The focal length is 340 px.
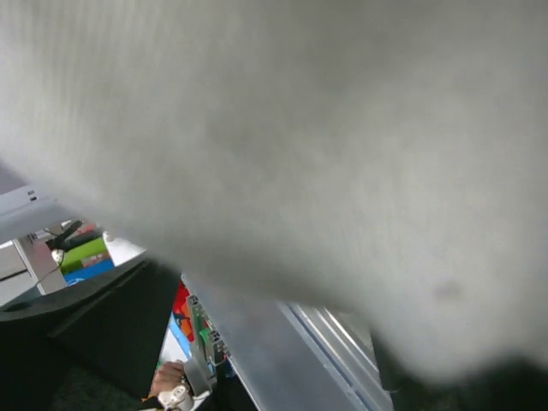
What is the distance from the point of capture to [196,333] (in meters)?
0.964

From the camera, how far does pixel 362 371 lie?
0.323 metres

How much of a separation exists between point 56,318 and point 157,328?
5.4 cm

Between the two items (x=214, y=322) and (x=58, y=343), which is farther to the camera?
(x=214, y=322)

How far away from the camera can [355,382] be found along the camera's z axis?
342mm

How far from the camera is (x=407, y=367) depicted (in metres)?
0.086

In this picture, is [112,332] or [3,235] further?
[3,235]

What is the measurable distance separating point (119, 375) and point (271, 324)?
1.398 feet

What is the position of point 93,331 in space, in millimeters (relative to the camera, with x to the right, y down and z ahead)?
(-43, 30, 77)

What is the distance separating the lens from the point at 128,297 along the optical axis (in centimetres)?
9.4

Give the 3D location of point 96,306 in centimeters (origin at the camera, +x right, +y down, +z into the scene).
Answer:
(-4.3, 2.4, 7.8)

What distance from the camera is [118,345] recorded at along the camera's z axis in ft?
0.290

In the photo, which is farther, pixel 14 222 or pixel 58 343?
pixel 14 222

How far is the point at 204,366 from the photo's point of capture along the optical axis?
100.3 cm

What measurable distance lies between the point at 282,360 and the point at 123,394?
458 mm

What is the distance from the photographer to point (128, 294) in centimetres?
9.3

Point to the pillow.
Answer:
(300, 128)

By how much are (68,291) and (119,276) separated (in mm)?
13
